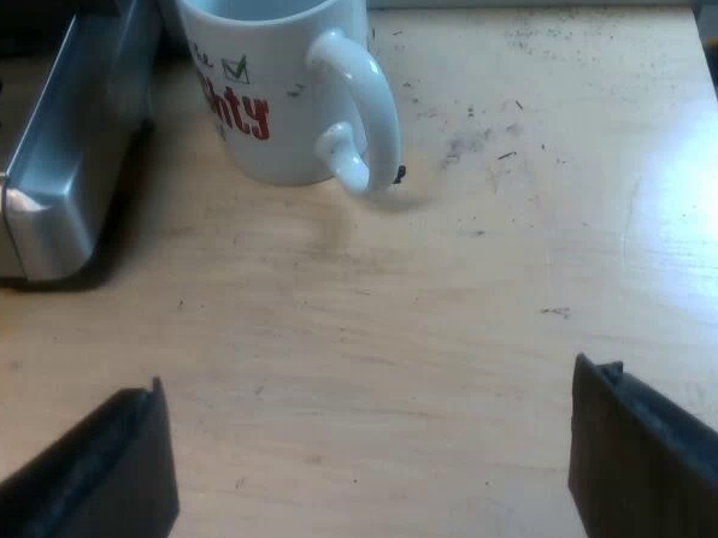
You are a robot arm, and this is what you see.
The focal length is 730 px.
### Estimate the distance between the camera and the white mug @ (268, 88).
30.5 centimeters

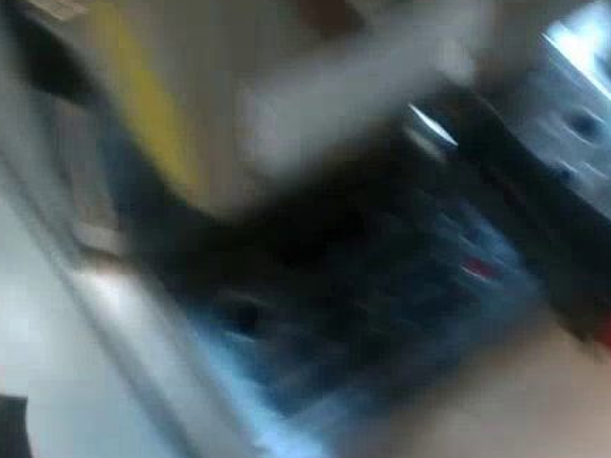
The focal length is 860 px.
### Estimate the distance between the camera and the espresso machine @ (337, 272).
40.9 centimeters

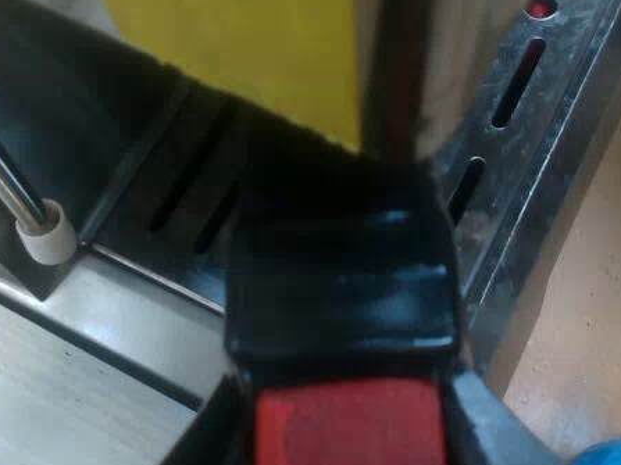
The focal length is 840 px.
### Estimate the distance between the camera and the spot at (442, 290).
9.2 centimeters

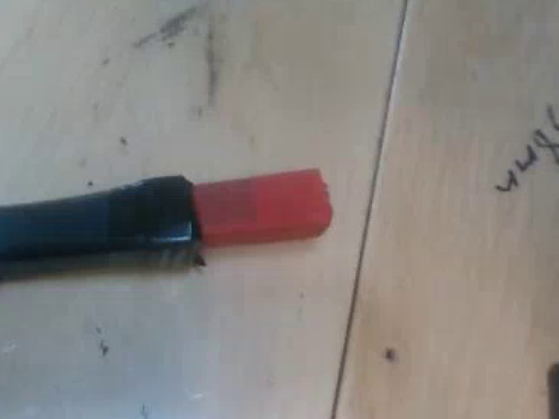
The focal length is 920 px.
### Estimate the distance between the camera and the spot at (421, 87).
37.9 centimeters

